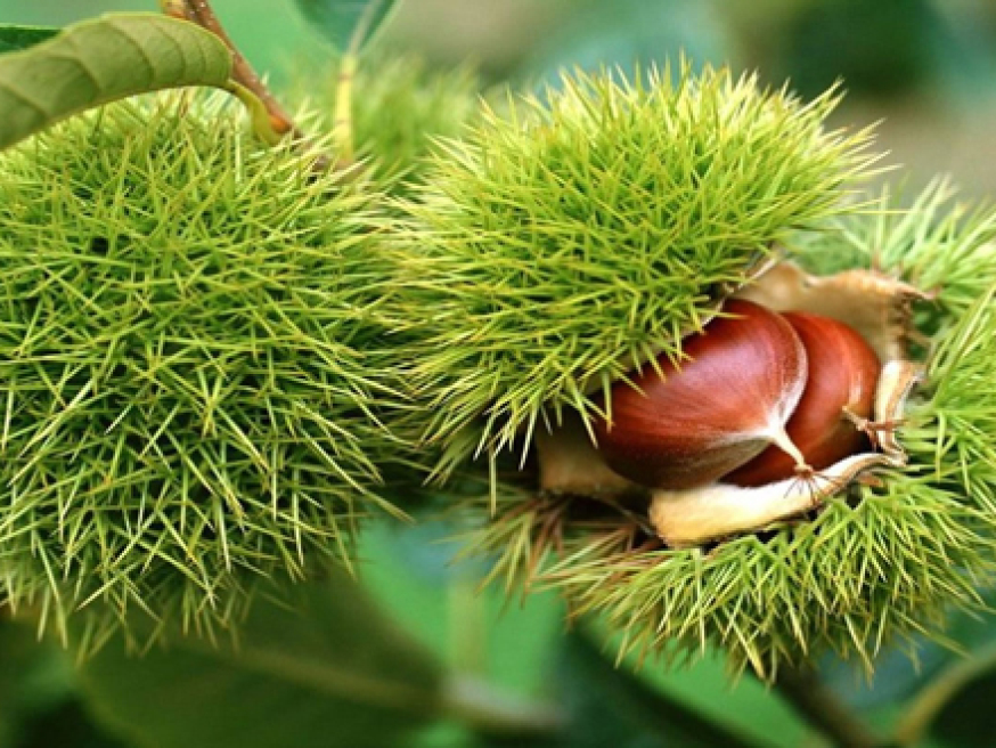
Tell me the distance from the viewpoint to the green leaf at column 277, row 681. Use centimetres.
35.0cm
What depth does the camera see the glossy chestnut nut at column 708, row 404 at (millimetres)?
264mm
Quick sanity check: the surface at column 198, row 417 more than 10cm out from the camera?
Yes
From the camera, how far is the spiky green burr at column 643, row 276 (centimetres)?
25.7cm
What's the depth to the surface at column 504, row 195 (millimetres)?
260mm
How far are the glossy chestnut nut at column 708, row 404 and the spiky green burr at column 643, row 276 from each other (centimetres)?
1.9cm
